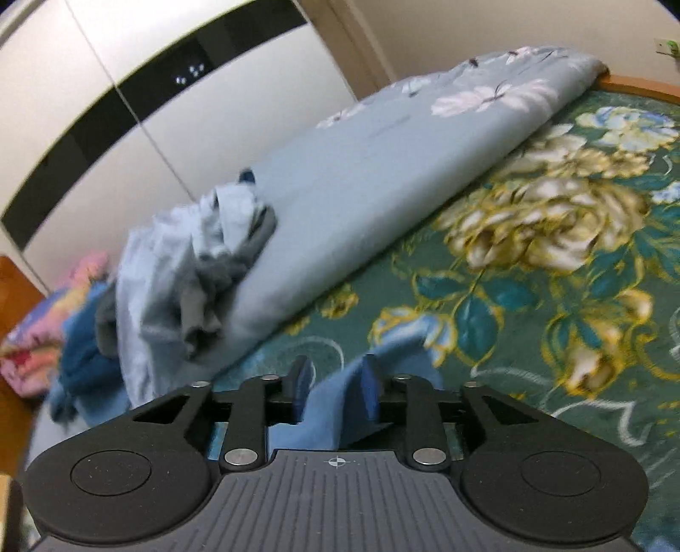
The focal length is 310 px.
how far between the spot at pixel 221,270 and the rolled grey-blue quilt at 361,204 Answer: about 18.4 centimeters
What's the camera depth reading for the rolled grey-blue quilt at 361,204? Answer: about 37.6 centimeters
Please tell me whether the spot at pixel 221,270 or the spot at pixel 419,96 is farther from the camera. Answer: the spot at pixel 419,96
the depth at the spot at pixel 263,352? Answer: about 34.2 centimeters
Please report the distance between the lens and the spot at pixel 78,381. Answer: about 31.9 centimeters
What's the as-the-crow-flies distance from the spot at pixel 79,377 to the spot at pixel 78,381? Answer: about 0.6 centimeters
